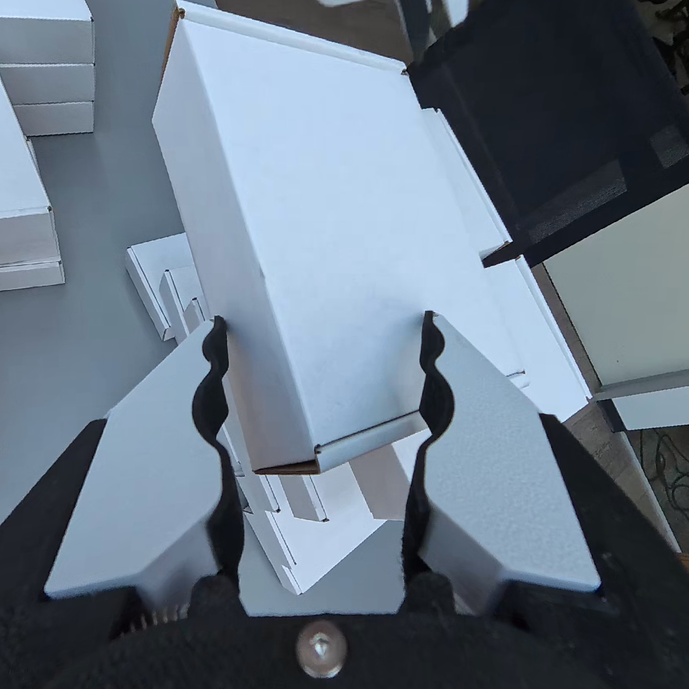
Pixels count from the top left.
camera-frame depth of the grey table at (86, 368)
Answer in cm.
47.2
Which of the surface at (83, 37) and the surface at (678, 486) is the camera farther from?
surface at (678, 486)
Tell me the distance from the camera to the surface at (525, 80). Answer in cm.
74.6
